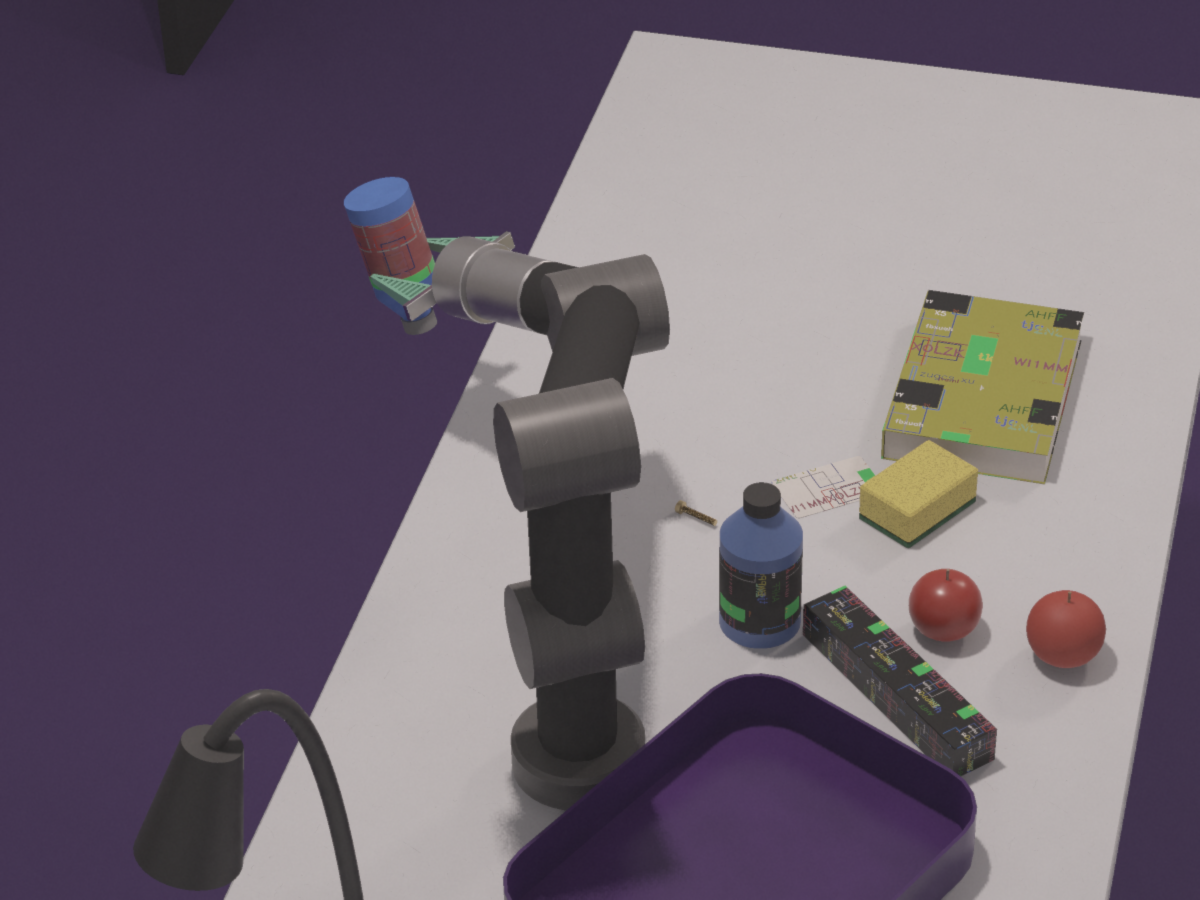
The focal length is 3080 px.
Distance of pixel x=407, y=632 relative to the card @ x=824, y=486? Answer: The real-world distance between the card @ x=824, y=486 and pixel x=407, y=632 is approximately 0.39 m.
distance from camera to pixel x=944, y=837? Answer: From the viewpoint of this photo, pixel x=944, y=837 is 2.32 m away.
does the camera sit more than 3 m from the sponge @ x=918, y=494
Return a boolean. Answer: False
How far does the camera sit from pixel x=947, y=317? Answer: Looking through the camera, pixel x=947, y=317 is about 2.77 m away.
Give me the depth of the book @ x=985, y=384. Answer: The range from the camera to the book @ x=985, y=384 is 2.70 m.
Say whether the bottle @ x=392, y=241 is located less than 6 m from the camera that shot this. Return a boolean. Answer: True
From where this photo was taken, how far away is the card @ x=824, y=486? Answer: The estimated depth of the card @ x=824, y=486 from the camera is 2.65 m.
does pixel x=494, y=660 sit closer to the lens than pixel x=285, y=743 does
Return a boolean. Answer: True
